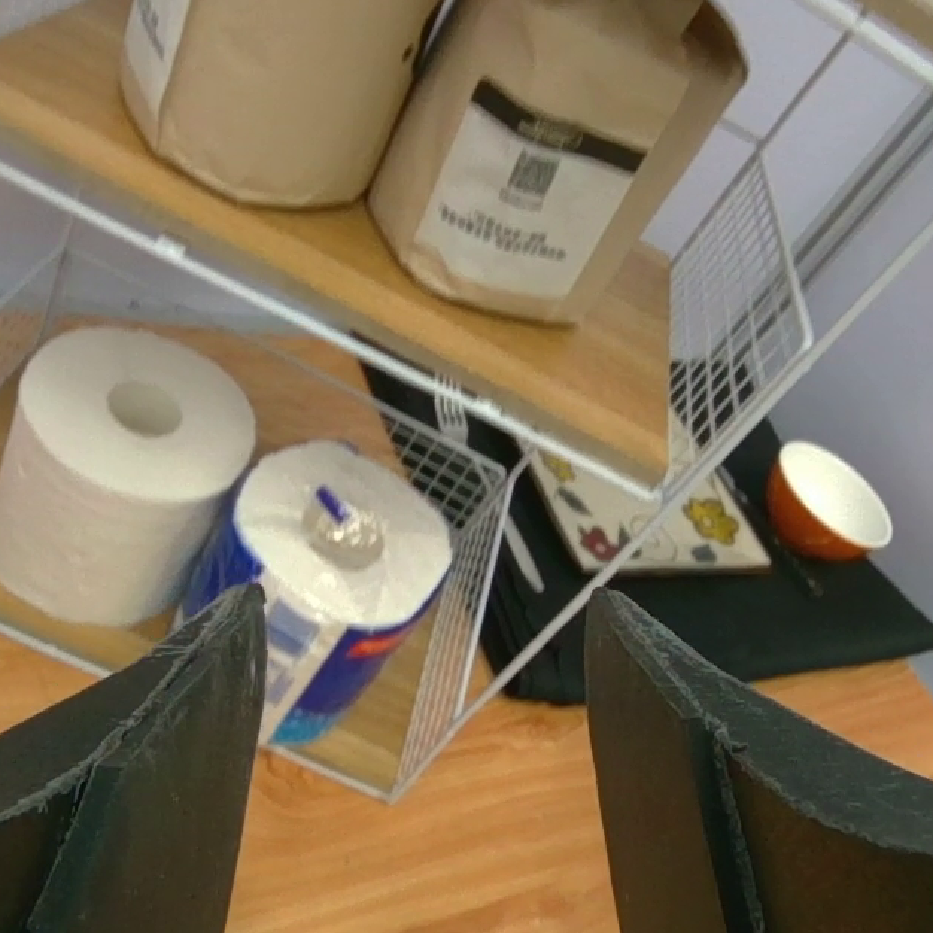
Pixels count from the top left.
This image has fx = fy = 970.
From the camera's view, is it untrue that the blue-label roll at <333, 532> is not to the right of the plain white roll at <134, 421>?
Yes.
Cutting the photo along a vertical line between the blue-label roll at <333, 532> and the plain white roll at <134, 421>, which half, right or left, would the blue-label roll at <333, 532> end up in?
Right.
